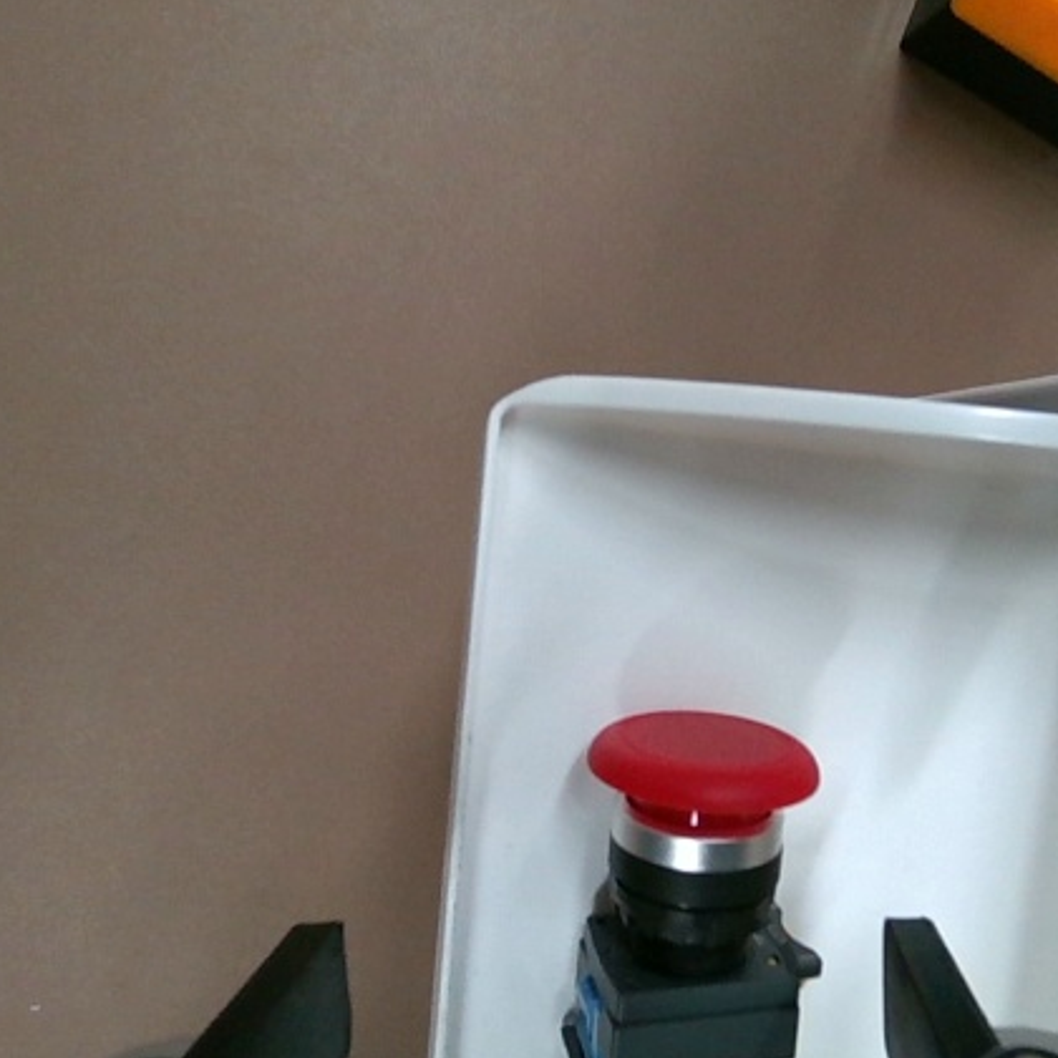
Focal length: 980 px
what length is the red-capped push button 37 mm.
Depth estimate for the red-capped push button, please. 154 mm.
